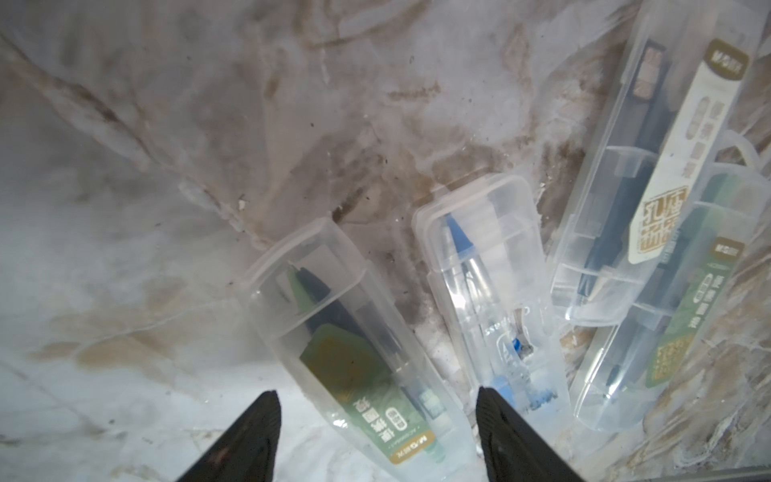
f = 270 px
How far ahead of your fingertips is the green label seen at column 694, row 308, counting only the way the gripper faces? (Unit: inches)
1.5 inches.

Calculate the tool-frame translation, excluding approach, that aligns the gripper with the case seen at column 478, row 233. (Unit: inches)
Right: 1.6 inches and up: 1.7 inches.

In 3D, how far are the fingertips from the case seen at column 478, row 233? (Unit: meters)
0.072 meters.

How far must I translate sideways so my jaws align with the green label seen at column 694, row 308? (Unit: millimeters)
Right: 146 millimeters.

